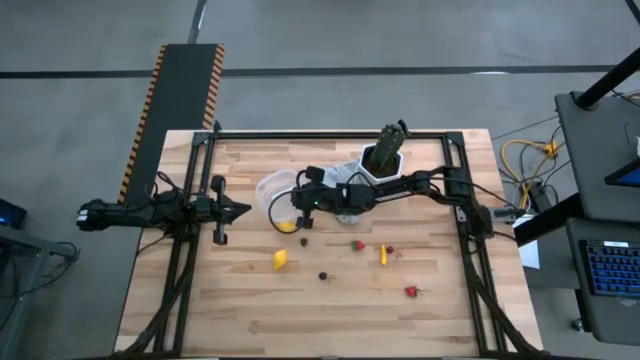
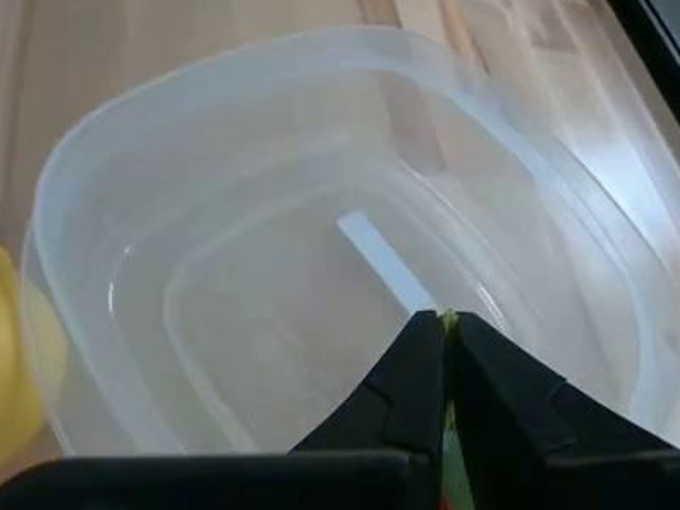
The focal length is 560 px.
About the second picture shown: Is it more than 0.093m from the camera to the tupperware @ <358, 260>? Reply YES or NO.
YES.
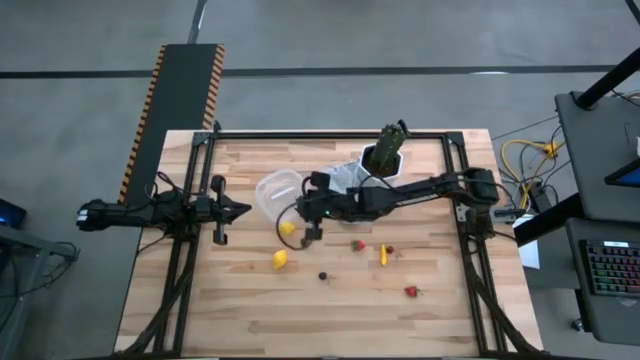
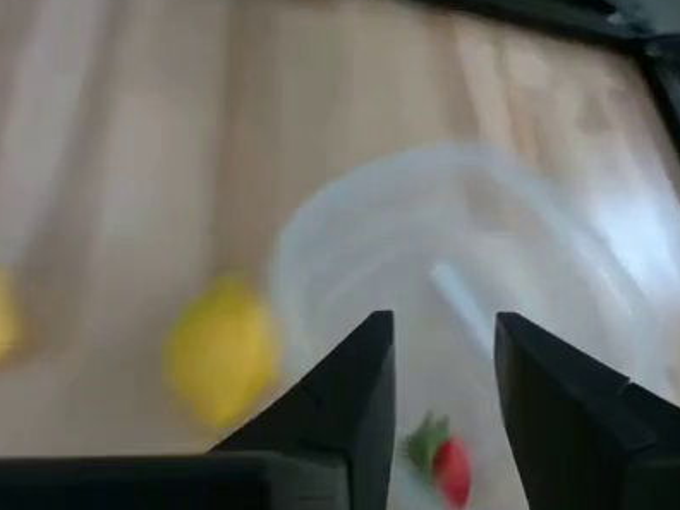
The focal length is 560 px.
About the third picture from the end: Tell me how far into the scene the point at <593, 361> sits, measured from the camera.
0.215m.
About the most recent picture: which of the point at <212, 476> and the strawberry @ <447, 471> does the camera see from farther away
The strawberry @ <447, 471>.
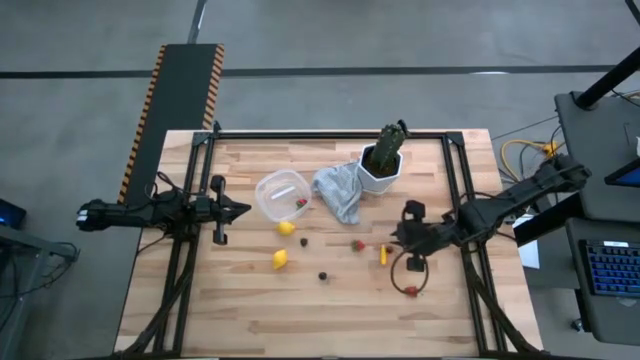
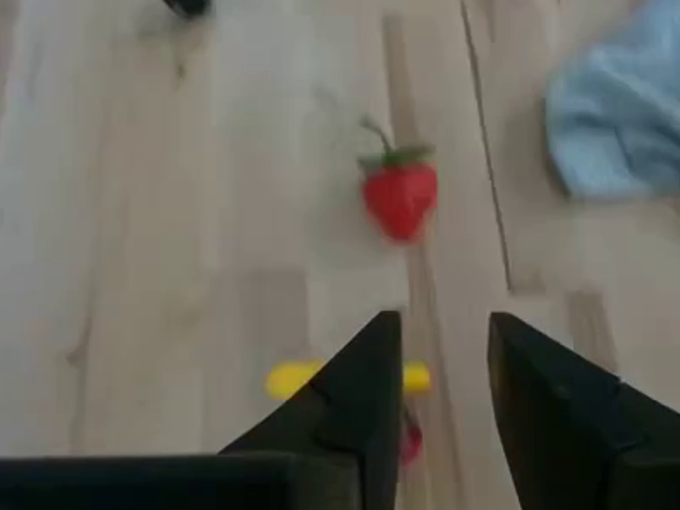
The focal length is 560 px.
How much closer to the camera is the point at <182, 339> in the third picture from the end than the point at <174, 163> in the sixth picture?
0.044m.
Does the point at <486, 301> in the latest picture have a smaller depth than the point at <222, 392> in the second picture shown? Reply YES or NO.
NO.
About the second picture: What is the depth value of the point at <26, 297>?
0.134m.
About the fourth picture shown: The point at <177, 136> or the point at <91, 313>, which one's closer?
The point at <91, 313>.
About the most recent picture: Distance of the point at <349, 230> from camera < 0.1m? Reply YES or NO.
NO.
